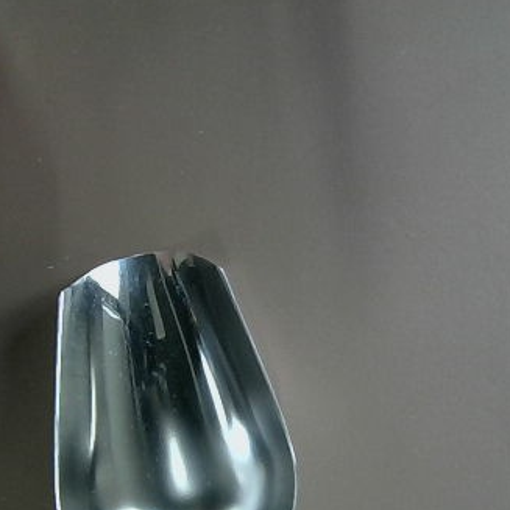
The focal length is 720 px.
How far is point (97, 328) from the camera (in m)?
0.309
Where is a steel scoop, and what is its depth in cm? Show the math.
Pixel: (177, 463)
Edges: (56, 485), (293, 485)
Size in pixels = 293 - 56 = 237 px
True size: about 9.8 cm
Distance from the camera = focal length * true size / size in pixels = 720 * 9.8 / 237 = 29.8 cm
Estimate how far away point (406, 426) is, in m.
0.340
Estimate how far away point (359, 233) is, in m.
0.331
